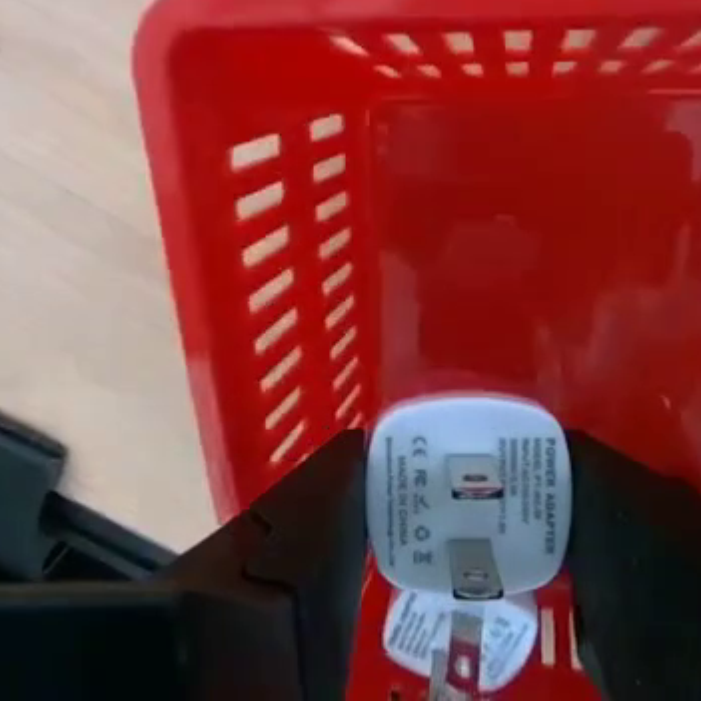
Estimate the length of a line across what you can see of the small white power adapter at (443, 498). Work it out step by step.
Real size ≈ 2.8 cm
Edges: (368, 498), (570, 498)
Size in pixels = 570 - 368 = 202 px
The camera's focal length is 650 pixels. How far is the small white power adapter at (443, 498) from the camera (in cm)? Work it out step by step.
Distance from the camera = focal length * real size / size in pixels = 650 * 2.8 / 202 = 9.0 cm
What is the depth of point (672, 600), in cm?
6.8
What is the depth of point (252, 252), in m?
0.099
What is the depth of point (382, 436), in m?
0.088
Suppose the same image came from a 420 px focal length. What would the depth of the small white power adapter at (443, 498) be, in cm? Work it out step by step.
Distance from the camera = focal length * real size / size in pixels = 420 * 2.8 / 202 = 5.8 cm
